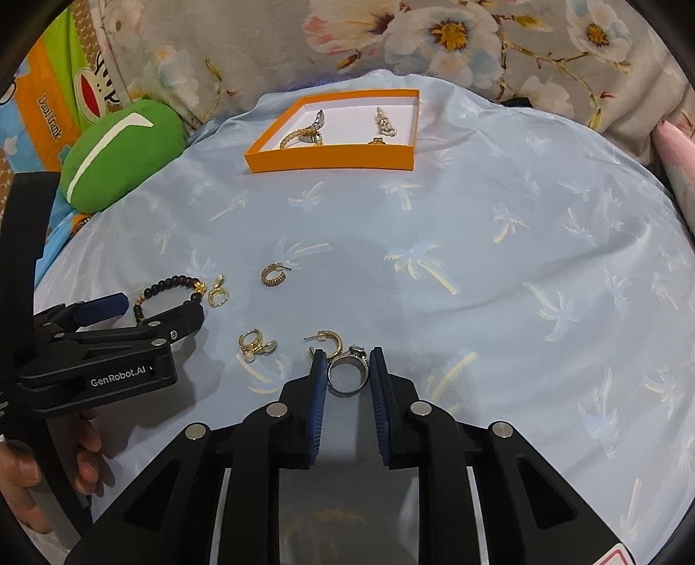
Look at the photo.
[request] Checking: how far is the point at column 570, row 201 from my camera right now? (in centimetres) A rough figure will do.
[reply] 21 centimetres
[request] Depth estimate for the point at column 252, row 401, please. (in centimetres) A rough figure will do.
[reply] 12 centimetres
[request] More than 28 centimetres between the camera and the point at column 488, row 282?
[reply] no
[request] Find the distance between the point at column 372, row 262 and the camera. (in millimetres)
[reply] 177 millimetres
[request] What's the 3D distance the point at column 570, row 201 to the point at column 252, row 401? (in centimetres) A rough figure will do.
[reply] 34 centimetres
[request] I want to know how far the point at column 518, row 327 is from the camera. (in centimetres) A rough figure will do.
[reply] 13 centimetres
